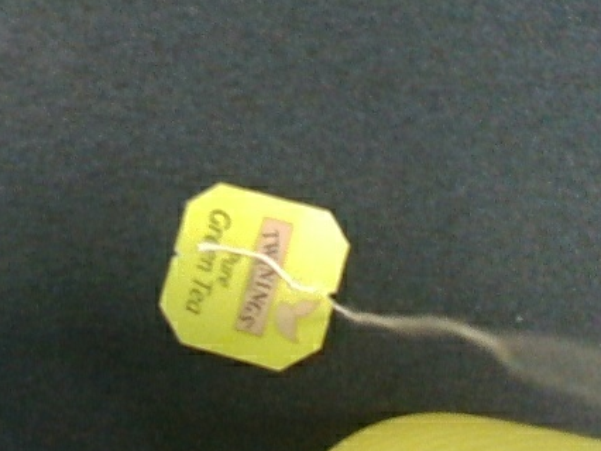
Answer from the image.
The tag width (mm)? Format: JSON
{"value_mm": 27}
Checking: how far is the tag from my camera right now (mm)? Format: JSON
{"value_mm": 147}
